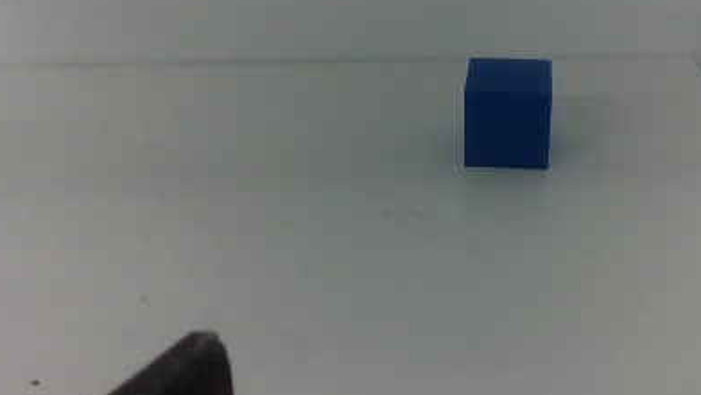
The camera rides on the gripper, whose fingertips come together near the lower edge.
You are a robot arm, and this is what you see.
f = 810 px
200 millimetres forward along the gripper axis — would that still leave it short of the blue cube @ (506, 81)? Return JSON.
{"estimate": true}

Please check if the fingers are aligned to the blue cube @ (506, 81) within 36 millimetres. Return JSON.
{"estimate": false}

